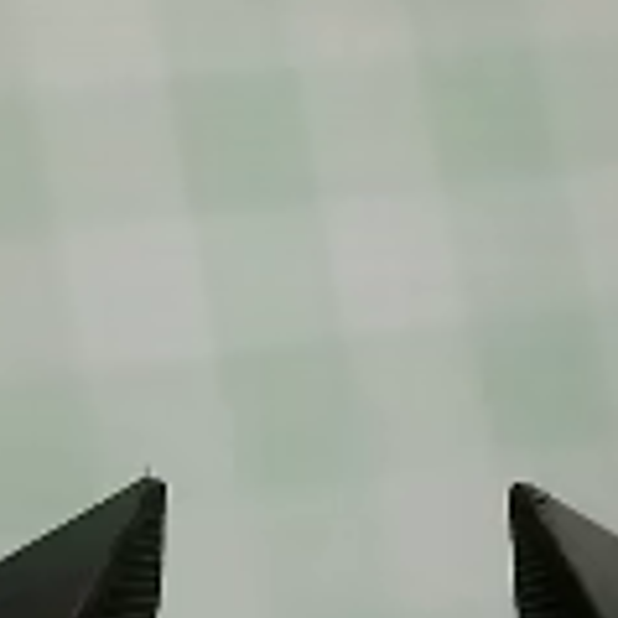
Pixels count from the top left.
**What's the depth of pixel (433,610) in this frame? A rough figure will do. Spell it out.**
thirty-six centimetres

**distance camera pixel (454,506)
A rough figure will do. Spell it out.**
thirty-seven centimetres

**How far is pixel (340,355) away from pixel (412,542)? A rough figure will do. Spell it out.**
six centimetres

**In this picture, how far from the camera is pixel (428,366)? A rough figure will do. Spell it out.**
thirty-seven centimetres

